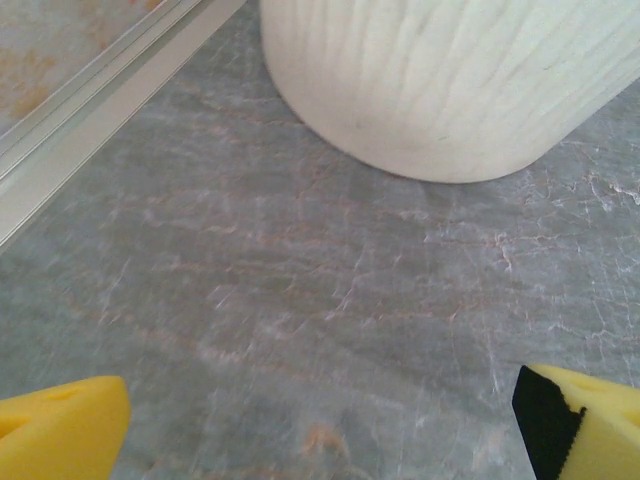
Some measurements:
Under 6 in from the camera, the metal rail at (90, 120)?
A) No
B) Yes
A)

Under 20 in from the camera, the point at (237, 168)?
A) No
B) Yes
B)

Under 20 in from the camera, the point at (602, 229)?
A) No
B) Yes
B)

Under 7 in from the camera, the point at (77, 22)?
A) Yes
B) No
B)

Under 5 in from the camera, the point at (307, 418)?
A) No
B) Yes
A)

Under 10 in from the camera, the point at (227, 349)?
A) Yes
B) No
A)

